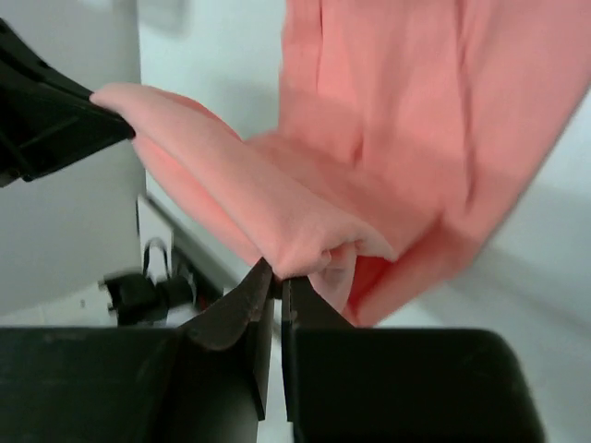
Question: I need to know if the surface at (103, 197) is closer than 0.3 meters to the camera.
Answer: Nope

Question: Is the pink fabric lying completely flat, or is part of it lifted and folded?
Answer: Part of the pink fabric is lifted and folded.

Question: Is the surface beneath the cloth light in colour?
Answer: Yes, the surface beneath the cloth is light in colour.

Question: please estimate depth for the surface at (72, 115)
Round it.
Answer: 0.26 meters

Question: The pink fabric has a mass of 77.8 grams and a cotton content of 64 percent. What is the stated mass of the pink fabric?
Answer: 77.8 grams

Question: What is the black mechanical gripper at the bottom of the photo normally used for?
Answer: It is normally used for grasping and holding objects.

